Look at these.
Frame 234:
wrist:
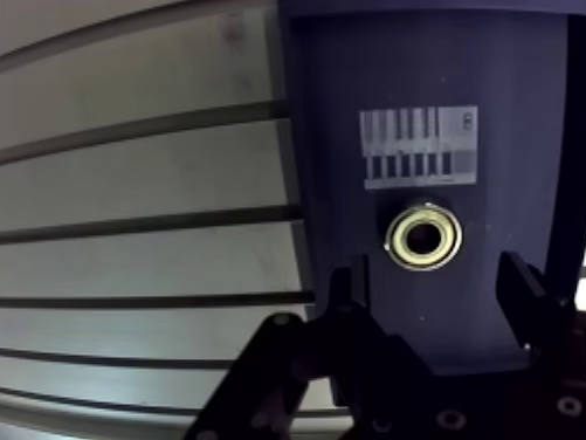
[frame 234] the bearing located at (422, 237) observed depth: 20.3 cm
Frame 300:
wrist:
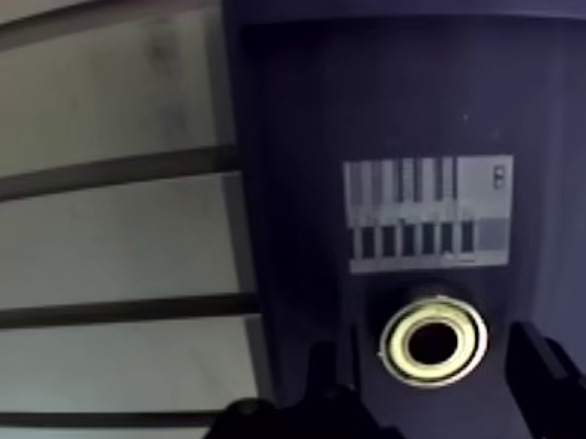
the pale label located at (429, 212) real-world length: 5.0 cm
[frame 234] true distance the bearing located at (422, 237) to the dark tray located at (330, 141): 6.0 cm
